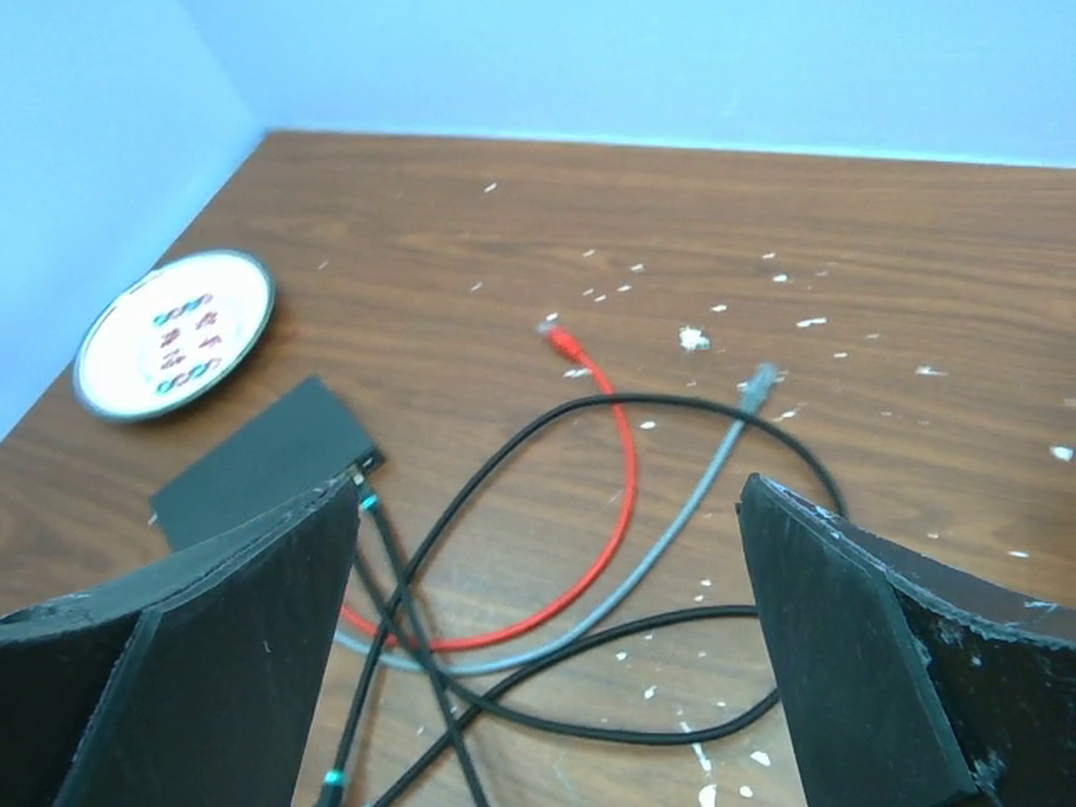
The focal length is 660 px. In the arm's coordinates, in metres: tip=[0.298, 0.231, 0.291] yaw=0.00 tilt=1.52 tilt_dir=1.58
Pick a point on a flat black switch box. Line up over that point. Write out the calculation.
Flat black switch box: at (253, 463)
Spot straight below the gripper: (660, 729)
Error right in the picture ≈ -0.285 m
Error up in the picture ≈ 0.193 m
Picture right, in the arm's axes = (cos(yaw), sin(yaw)) = (cos(0.00), sin(0.00)) = (1.000, 0.000)
Picture up, in the arm's axes = (-sin(yaw), cos(yaw)) = (0.000, 1.000)
Move = error right × picture right + error up × picture up = -0.285 × (1.000, 0.000) + 0.193 × (0.000, 1.000) = (-0.285, 0.193) m
New position = tip + move = (0.298, 0.231) + (-0.285, 0.193) = (0.013, 0.424) m
Length of the move = √((-0.285)² + 0.193²) = 0.344 m
Lined up to begin with (within 0.02 m)? 0.344 ≥ 0.02, so no
